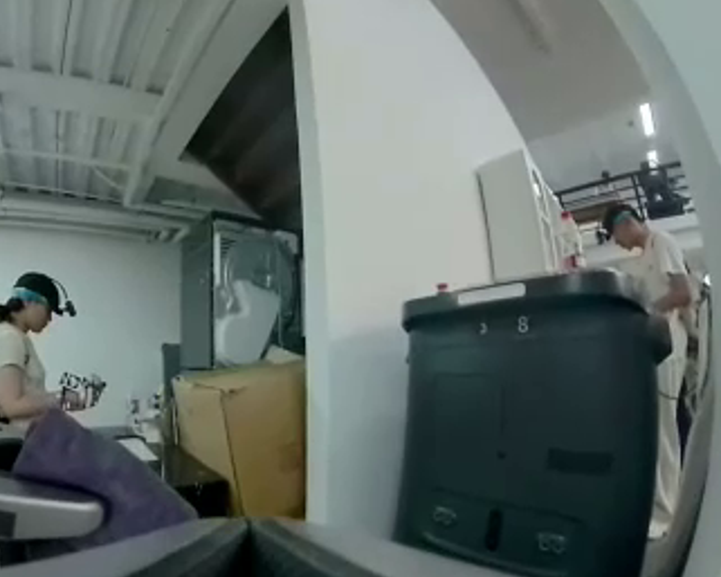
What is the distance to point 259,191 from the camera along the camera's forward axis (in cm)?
253.6

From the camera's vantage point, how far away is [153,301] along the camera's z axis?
9.624 feet

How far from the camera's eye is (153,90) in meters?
1.749

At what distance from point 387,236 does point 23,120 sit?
2.514m

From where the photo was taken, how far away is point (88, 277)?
2519 millimetres

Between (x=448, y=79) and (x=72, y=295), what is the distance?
3381mm

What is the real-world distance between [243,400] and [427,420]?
453 mm

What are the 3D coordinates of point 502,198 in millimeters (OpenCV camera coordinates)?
(723, -459, 1786)

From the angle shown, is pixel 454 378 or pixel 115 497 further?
pixel 454 378

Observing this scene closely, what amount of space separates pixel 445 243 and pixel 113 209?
9.287 feet

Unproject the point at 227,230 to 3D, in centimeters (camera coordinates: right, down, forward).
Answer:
(-66.6, -32.3, 168.1)

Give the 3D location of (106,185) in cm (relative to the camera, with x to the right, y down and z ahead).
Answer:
(-221.4, -106.6, 252.6)

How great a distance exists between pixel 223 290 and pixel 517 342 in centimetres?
134.9

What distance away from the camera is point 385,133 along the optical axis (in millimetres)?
1292

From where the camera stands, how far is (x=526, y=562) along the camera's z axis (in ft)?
1.716

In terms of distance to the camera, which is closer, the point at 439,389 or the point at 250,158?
the point at 439,389

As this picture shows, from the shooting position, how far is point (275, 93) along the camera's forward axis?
1819 millimetres

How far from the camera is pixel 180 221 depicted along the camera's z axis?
2890 millimetres

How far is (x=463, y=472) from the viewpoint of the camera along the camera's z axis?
653 mm

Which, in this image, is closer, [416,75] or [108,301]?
[416,75]

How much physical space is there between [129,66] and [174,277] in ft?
6.960

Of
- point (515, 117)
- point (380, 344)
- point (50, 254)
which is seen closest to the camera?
point (380, 344)

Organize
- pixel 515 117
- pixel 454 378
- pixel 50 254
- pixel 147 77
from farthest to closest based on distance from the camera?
1. pixel 515 117
2. pixel 50 254
3. pixel 147 77
4. pixel 454 378
